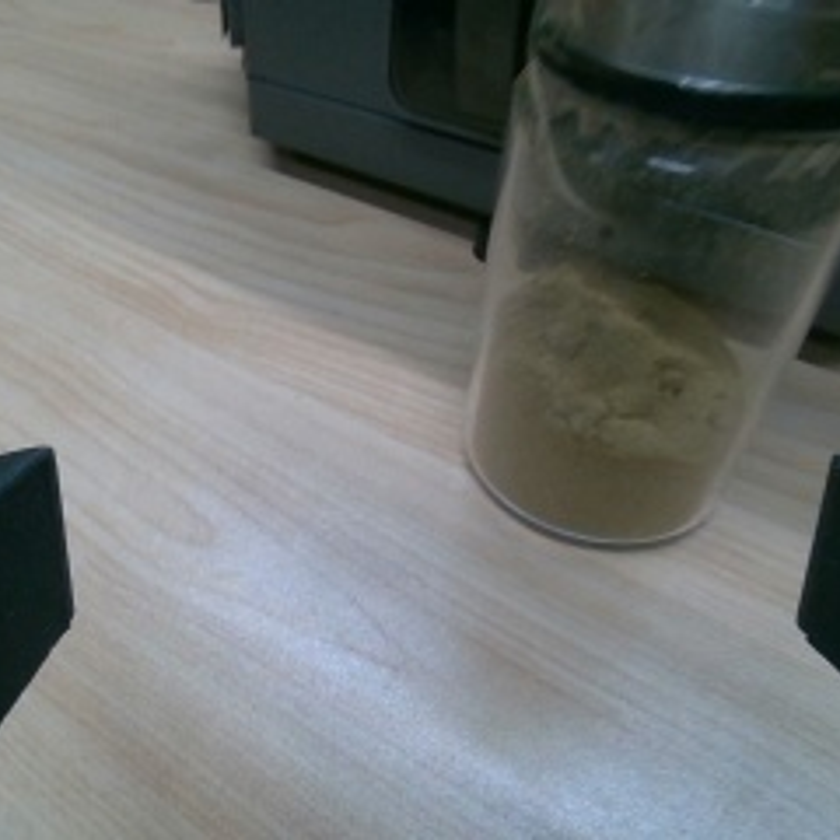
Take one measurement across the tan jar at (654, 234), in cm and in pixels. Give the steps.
Real size ~ 7.3 cm
Endpoints: (501, 181), (822, 293)
Size in the image = sqrt((822 - 501)**2 + (293 - 181)**2) = 340 px
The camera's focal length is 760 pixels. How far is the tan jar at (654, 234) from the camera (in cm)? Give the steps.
Depth = focal length * real size / size in the image = 760 * 7.3 / 340 = 16.3 cm
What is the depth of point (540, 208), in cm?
16.4
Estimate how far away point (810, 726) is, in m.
0.177
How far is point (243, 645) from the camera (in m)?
0.186
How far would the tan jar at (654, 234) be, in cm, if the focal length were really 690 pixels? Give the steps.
Depth = focal length * real size / size in the image = 690 * 7.3 / 340 = 14.8 cm
